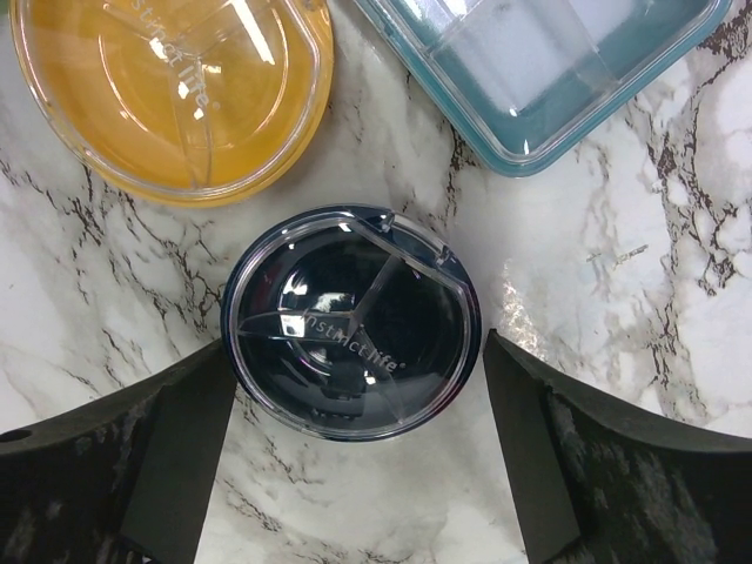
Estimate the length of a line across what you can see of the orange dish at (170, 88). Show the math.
True span ≈ 6.9 cm
Opposite edges: (40, 103), (326, 103)
Apparent span = 326 − 40 = 286 px
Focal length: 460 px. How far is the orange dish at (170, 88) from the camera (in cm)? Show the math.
Distance from the camera = focal length × true span / apparent span = 460 × 6.9 / 286 = 11.1 cm
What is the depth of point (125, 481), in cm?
8.3
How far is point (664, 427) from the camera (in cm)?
7.4
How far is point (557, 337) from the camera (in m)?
0.152
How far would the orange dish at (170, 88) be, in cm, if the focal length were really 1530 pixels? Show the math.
Distance from the camera = focal length × true span / apparent span = 1530 × 6.9 / 286 = 36.9 cm
